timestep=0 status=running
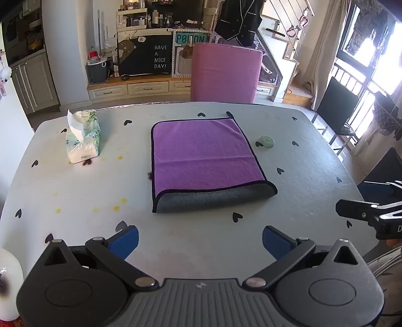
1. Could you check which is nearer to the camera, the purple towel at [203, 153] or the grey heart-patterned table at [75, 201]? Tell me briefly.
Closer: the grey heart-patterned table
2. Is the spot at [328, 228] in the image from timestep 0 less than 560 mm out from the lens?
Yes.
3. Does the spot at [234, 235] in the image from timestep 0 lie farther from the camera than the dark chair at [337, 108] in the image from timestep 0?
No.
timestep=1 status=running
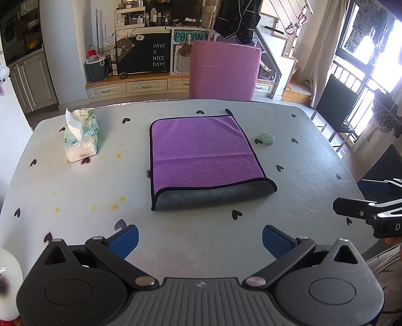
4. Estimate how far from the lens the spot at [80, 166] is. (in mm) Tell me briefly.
The depth is 438 mm.
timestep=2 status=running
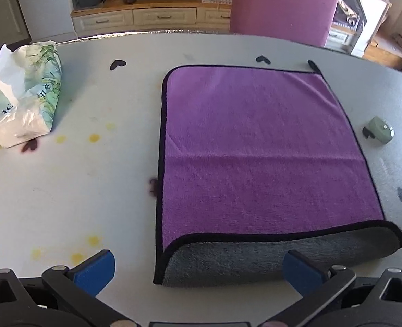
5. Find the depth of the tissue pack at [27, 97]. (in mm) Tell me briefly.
I'd say 265 mm.
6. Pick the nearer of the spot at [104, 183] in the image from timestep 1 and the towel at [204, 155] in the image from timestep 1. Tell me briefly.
The spot at [104, 183] in the image from timestep 1 is closer.
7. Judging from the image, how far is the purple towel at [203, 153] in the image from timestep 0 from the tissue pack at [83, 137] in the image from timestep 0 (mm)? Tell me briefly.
That's roughly 335 mm.
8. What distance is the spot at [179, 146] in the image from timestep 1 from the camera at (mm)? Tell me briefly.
About 510 mm.
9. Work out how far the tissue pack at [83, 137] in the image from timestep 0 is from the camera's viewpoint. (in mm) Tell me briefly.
Depth: 415 mm.
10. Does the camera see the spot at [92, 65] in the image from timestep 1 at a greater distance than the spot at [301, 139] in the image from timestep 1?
Yes.
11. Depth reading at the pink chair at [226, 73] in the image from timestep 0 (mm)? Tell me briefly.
The camera is 1696 mm from the pink chair at [226, 73] in the image from timestep 0.
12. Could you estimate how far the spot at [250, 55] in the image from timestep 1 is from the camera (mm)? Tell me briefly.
1596 mm from the camera.
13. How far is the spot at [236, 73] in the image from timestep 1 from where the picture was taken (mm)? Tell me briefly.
Estimated at 1728 mm.
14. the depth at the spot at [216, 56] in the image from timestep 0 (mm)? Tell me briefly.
Depth: 1538 mm.
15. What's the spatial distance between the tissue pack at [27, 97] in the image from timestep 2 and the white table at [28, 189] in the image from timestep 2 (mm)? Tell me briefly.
Close to 119 mm.
